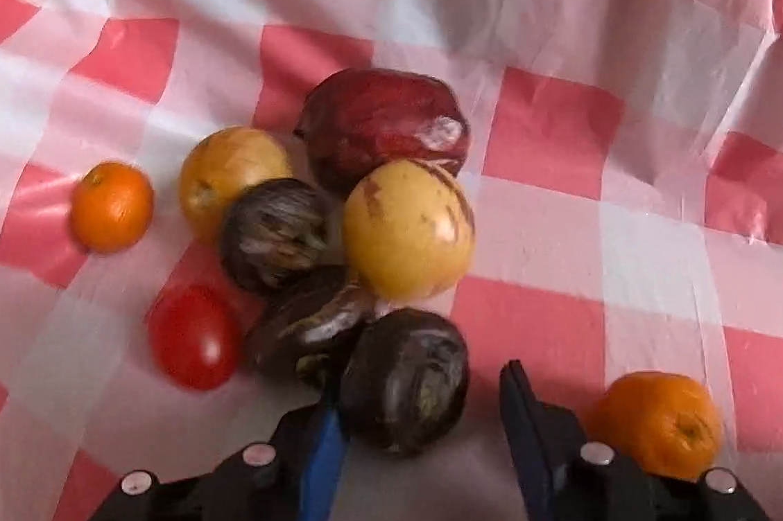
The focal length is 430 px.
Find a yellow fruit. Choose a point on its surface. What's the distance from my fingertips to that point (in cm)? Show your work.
Where the fingertips would meet: pixel (429, 379), depth: about 13.1 cm
Yellow fruit: pixel (408, 239), depth: about 11.7 cm
Forward = object depth - fingertip depth = 11.7 - 13.1 = -1.4 cm
Right of the fingertips: about -0.6 cm
Down from the fingertips: about -4.3 cm
Total distance = sqrt(forward^2 + right^2 + down^2) = sqrt((-1.4)^2 + (-0.6)^2 + (-4.3)^2) = 4.6 cm
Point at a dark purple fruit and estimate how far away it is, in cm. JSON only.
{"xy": [405, 382], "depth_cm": 9.8}
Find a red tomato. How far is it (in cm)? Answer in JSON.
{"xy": [195, 337], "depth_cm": 10.9}
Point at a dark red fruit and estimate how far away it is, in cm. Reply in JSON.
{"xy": [388, 138], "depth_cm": 13.8}
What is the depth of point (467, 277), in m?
0.157
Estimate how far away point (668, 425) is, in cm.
8.7
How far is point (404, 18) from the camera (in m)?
0.154
